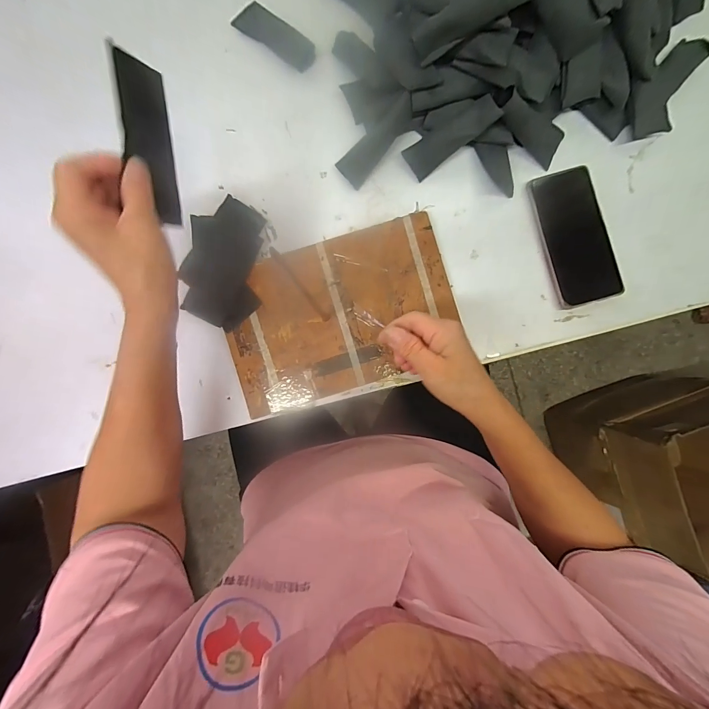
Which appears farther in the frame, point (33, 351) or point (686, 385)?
point (686, 385)

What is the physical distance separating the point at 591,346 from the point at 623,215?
1.02 m

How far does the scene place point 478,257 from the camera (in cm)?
41.3

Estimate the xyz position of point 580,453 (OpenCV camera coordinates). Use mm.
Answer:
(699, 307, 1028)

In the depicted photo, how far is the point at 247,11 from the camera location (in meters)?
0.41

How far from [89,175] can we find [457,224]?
0.36m

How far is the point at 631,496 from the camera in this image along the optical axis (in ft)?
2.87

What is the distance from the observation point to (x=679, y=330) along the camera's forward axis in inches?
46.33

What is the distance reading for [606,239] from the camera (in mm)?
402

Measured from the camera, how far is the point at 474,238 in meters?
0.41

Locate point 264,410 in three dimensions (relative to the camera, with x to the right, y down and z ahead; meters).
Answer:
(-0.109, 0.068, 0.404)

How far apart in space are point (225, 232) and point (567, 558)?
476mm

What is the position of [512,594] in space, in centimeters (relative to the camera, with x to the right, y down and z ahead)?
(10.1, 15.4, 21.3)

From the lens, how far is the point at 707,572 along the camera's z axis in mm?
737

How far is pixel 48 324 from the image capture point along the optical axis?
1.560 ft

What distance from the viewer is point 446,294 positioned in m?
0.40

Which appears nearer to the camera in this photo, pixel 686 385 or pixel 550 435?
pixel 686 385

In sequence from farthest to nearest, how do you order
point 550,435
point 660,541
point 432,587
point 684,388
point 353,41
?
point 550,435
point 684,388
point 660,541
point 353,41
point 432,587

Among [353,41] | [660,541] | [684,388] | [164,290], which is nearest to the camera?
[164,290]

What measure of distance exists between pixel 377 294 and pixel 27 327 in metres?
0.47

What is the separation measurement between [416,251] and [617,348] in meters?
1.24

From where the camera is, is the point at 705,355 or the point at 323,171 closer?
the point at 323,171

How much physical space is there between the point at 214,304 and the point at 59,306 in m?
0.28
